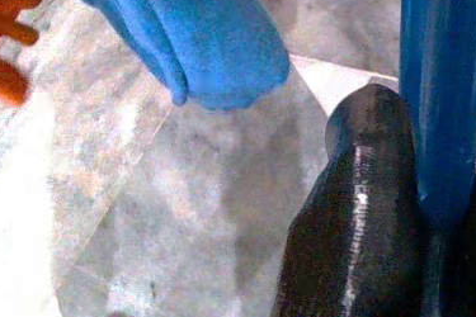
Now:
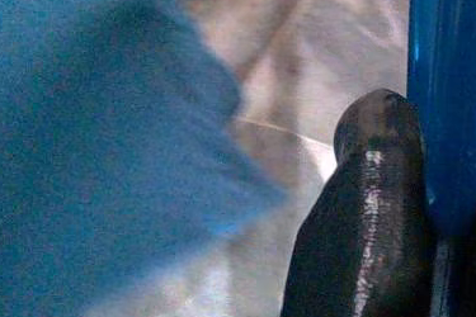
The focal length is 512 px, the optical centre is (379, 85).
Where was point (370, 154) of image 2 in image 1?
on the gripper
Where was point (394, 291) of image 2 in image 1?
on the gripper
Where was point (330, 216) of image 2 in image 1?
on the gripper
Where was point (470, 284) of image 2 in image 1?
on the gripper
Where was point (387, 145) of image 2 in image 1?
on the gripper
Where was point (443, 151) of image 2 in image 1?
on the gripper
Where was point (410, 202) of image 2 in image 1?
on the gripper
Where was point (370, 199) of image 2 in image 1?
on the gripper
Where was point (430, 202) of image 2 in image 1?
on the gripper
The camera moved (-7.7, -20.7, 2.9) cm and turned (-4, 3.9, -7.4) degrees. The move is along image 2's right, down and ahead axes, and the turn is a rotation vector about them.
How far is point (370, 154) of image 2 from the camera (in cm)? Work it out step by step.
Match in image 1: it moves with the camera, so can't triangulate
Estimated depth ≈ 6.8 cm
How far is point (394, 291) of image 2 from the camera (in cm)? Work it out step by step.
Match in image 1: it moves with the camera, so can't triangulate
Estimated depth ≈ 5.6 cm
